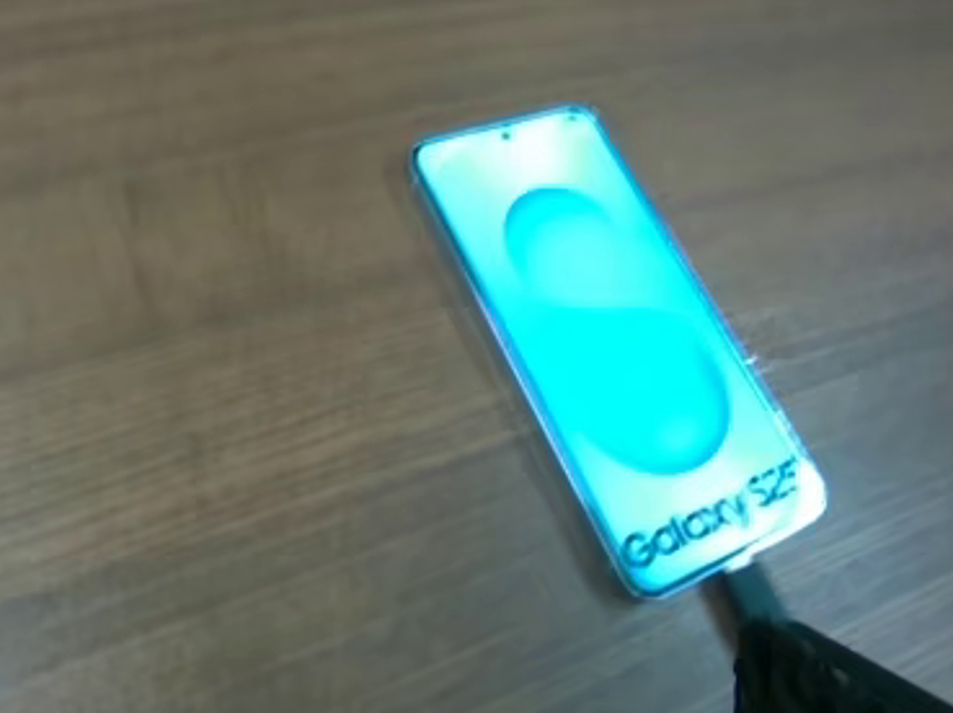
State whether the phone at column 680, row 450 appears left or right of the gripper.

That's right.

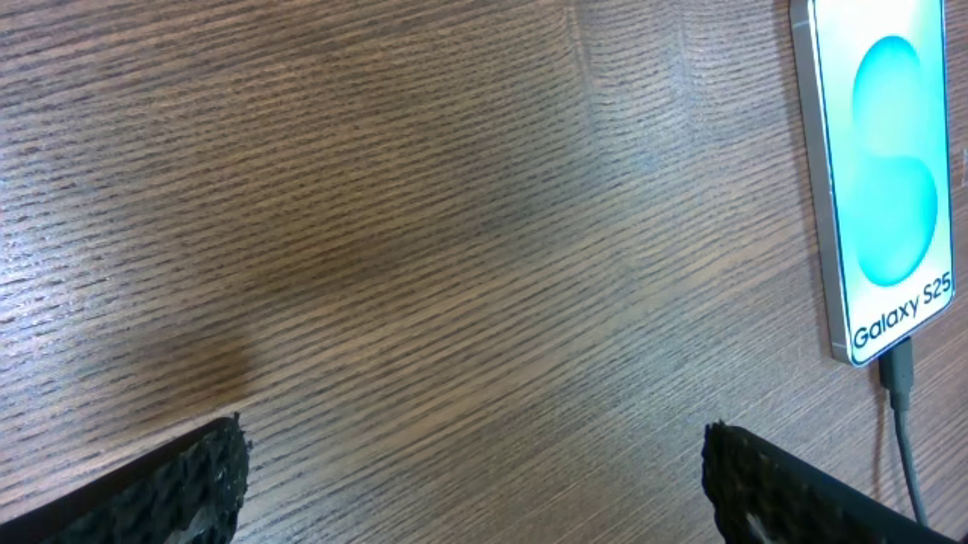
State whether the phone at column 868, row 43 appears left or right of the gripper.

That's right.

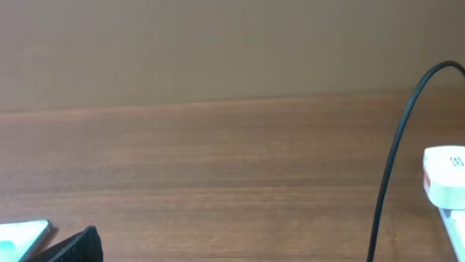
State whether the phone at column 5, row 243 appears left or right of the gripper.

That's left.

